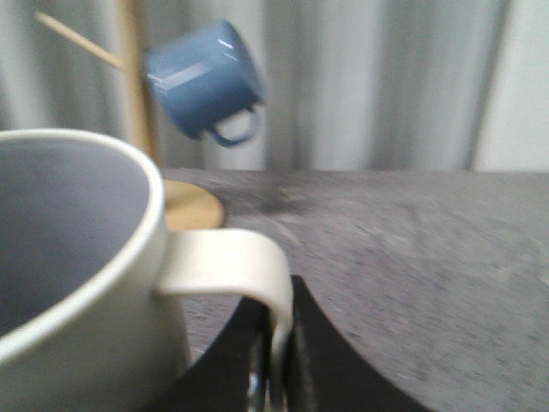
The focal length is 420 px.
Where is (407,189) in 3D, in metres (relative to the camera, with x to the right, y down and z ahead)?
(0.155, -0.008, 0.482)

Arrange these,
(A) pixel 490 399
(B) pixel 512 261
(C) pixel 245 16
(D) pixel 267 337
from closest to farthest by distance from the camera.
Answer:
(D) pixel 267 337
(A) pixel 490 399
(B) pixel 512 261
(C) pixel 245 16

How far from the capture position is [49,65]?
0.472 m

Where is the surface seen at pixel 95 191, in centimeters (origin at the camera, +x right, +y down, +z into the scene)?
(-4.4, -0.1, 10.6)

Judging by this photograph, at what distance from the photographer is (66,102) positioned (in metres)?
0.499

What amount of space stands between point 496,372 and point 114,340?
260 millimetres

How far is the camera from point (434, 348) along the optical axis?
27.1cm

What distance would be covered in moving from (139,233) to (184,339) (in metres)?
0.042

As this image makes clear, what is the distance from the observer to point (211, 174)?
1.635 feet

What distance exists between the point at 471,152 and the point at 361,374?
1.780 feet

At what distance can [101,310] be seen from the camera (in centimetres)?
6.5

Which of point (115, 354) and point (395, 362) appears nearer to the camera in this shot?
point (115, 354)

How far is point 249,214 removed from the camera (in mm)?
418

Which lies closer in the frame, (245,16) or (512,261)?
(512,261)

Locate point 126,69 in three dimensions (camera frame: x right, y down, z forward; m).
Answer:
(-0.108, -0.094, 0.317)

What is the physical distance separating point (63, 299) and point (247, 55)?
0.262 meters

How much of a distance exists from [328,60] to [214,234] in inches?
17.39

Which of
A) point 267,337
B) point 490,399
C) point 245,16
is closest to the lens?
point 267,337

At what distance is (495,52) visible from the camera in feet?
1.610

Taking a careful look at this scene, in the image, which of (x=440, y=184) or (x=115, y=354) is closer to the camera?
(x=115, y=354)

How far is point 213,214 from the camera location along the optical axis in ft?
1.281

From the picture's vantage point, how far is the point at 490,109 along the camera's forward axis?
52.0cm

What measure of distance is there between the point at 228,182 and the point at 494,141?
33.1 cm
